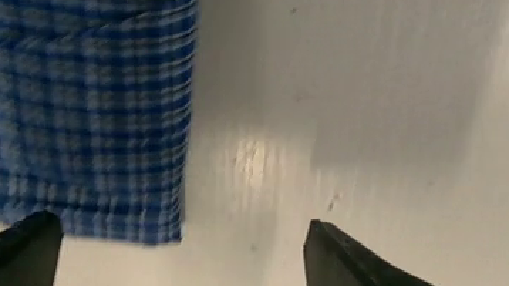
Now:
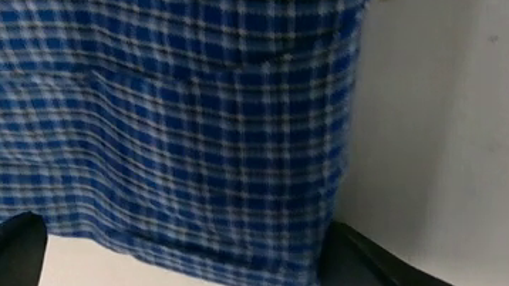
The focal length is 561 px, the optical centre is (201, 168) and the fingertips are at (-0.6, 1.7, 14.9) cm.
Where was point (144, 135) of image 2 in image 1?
[14, 98]
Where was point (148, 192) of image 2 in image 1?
[18, 154]
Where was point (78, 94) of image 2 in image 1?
out of view
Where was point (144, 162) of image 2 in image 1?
[13, 125]
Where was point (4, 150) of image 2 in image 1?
out of view
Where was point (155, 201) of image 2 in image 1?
[25, 161]
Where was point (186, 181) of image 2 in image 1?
[54, 138]
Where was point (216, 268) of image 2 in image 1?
[85, 219]
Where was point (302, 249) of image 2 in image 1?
[159, 191]
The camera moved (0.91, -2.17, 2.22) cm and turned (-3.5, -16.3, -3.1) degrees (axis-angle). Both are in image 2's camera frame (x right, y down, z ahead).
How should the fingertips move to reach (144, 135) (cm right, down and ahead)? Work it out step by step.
Same point in image 1: (14, 98)
Lens distortion: small
Without the rotation = (14, 98) rotated by (3.5, 16.3, 3.1) degrees = (184, 62)
Disparity in y = 62 - 135 = -73 px
Pixels from centre = 62 - 168 = -106 px
Depth = (focal length * move down - pixels from centre * move ahead) / disparity = (561 * (-2.17) - (-106) * 2.22) / (-73) = (-1217.37 - (-235.32)) / (-73) = -982.05 / (-73) = 13.5 cm
Right of the camera = (x - centre x) * depth / focal length = (144 - 201) * 13.5 / 561 = -1.4 cm
Down from the camera = (y - centre y) * depth / focal length = (135 - 168) * 13.5 / 561 = -0.8 cm
Offset = (right, down, depth) - fingertips = (-1.4, -0.8, 13.5) - (-0.6, 1.7, 14.9) = (-0.8, -2.5, -1.4) cm
Between the fingers? no
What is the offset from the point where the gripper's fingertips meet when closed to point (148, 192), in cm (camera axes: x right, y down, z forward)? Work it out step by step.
Same point in image 1: (18, 154)
Lens distortion: small
Without the rotation = (18, 154) rotated by (3.5, 16.3, 3.1) degrees = (185, 116)
Disparity in y = 116 - 192 = -76 px
Pixels from centre = 116 - 168 = -52 px
Depth = (focal length * move down - pixels from centre * move ahead) / disparity = (561 * (-2.17) - (-52) * 2.22) / (-76) = (-1217.37 - (-115.44)) / (-76) = -1101.93 / (-76) = 14.5 cm
Right of the camera = (x - centre x) * depth / focal length = (148 - 201) * 14.5 / 561 = -1.4 cm
Down from the camera = (y - centre y) * depth / focal length = (192 - 168) * 14.5 / 561 = 0.6 cm
Offset = (right, down, depth) - fingertips = (-1.4, 0.6, 14.5) - (-0.6, 1.7, 14.9) = (-0.8, -1.1, -0.4) cm
Between the fingers? maybe
